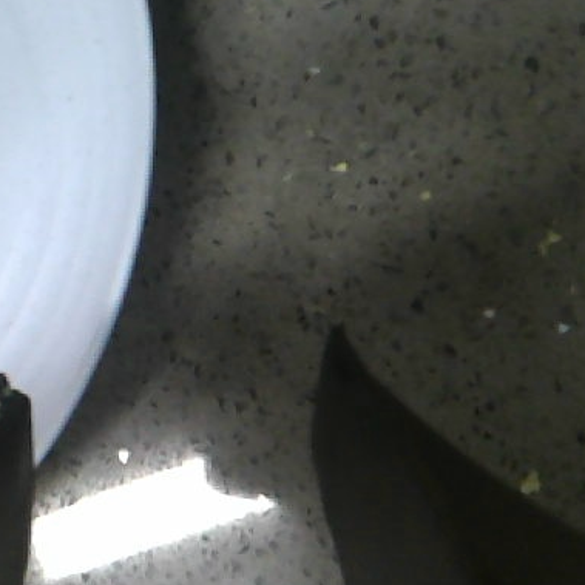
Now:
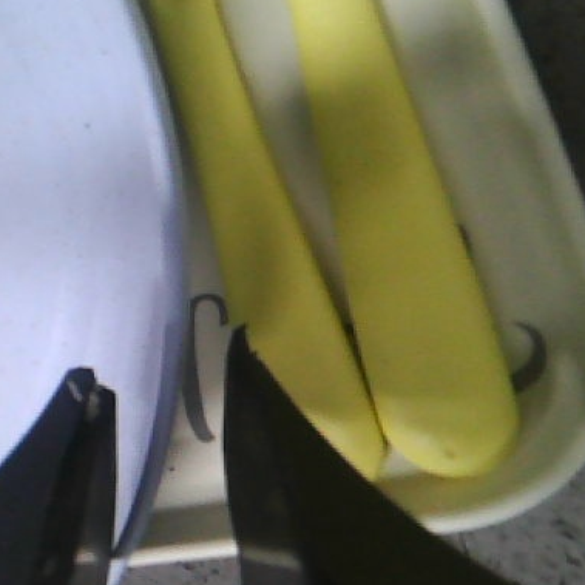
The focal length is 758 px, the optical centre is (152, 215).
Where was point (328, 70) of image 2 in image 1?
out of view
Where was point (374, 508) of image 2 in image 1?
on the gripper
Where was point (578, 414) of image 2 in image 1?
out of view
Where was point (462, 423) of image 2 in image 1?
out of view
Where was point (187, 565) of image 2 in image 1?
out of view
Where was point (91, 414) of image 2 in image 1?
on the gripper
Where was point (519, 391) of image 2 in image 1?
out of view
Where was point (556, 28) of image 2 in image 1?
out of view
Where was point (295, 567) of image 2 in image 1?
on the gripper
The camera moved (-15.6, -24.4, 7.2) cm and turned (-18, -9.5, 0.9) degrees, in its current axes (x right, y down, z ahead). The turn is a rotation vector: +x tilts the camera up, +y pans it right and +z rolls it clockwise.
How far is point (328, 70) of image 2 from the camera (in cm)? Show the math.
Same point in image 1: out of view, so can't triangulate
Depth by eye ~ 12.4 cm
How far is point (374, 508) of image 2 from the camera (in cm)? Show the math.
Same point in image 1: it moves with the camera, so can't triangulate
Depth by eye ~ 7.5 cm
